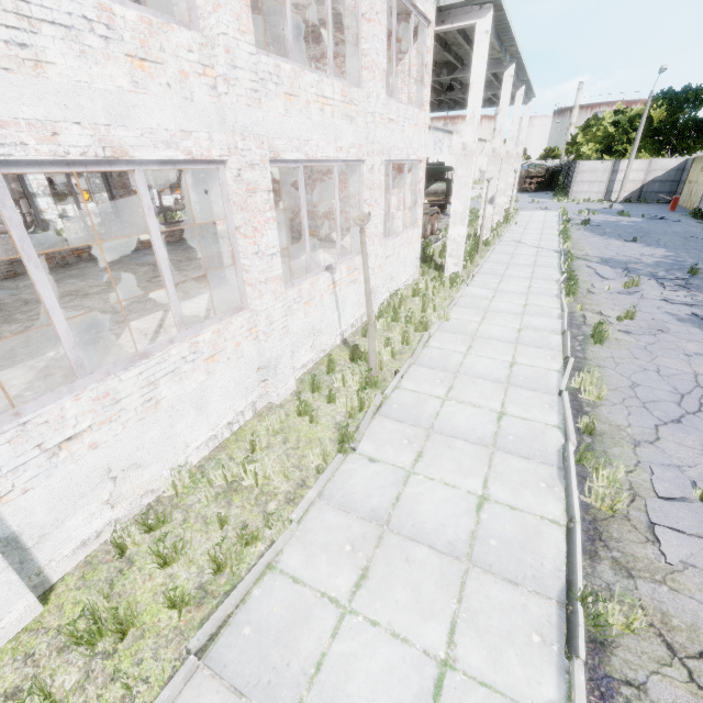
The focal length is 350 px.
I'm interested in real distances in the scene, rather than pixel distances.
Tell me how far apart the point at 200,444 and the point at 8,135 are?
410 cm

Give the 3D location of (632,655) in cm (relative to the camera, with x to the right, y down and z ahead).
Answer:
(254, 275, 318)

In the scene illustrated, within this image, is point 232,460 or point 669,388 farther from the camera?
point 669,388

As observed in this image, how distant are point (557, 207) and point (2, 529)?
4013 cm

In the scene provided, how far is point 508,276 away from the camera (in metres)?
13.7

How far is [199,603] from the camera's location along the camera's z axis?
3.65m

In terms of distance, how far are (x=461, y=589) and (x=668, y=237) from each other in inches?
948

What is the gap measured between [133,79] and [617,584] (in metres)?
6.95

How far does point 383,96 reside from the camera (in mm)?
8078

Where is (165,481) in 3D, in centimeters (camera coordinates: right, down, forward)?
(-262, 183, 495)

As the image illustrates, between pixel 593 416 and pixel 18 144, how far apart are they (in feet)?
25.5

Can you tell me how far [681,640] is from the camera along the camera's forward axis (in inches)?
129

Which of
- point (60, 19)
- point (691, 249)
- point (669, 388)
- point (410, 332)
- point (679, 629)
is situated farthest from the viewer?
point (691, 249)

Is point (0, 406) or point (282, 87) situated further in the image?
point (282, 87)

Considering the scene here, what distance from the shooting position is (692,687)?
2.98 meters

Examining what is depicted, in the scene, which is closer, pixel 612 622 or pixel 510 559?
pixel 612 622

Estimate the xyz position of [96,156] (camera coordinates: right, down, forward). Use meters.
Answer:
(-2.51, -1.91, 3.45)

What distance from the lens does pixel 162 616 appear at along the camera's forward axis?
3.56m

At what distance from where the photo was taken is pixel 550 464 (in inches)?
205

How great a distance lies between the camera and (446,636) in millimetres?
3344

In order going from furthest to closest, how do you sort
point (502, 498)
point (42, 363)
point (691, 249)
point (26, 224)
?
1. point (26, 224)
2. point (691, 249)
3. point (42, 363)
4. point (502, 498)

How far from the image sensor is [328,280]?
25.8 feet

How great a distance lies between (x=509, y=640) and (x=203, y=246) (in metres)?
15.1
